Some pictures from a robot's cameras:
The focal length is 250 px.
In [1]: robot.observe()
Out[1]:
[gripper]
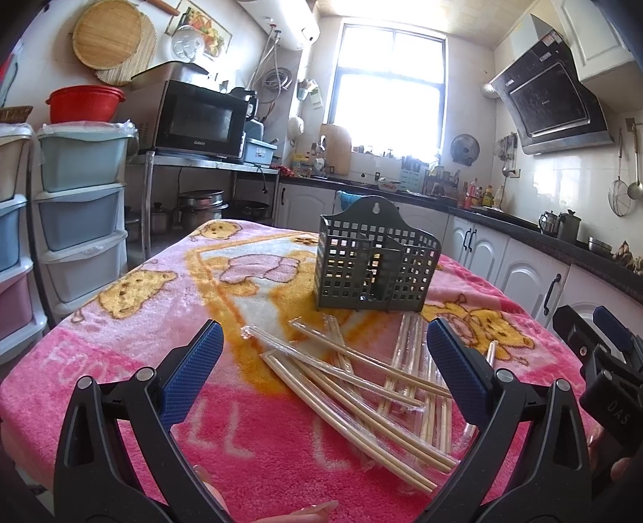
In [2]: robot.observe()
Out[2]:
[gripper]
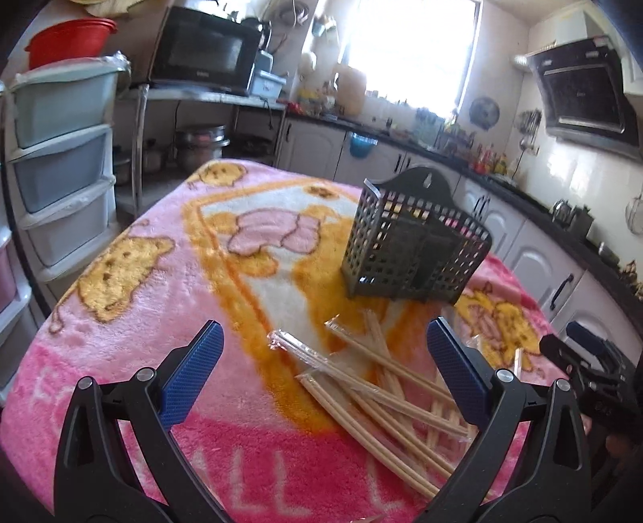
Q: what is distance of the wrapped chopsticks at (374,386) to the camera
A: About 18.3 cm.
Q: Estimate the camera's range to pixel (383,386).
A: About 19.4 cm.
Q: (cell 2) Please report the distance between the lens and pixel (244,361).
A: About 18.6 cm.
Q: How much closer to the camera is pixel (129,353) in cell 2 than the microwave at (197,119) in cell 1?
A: 58.3 cm.
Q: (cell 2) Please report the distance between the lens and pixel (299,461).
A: About 12.5 cm.
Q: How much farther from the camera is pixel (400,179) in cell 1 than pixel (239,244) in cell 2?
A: 174.4 cm.
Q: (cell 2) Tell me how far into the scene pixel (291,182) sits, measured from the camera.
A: About 61.3 cm.
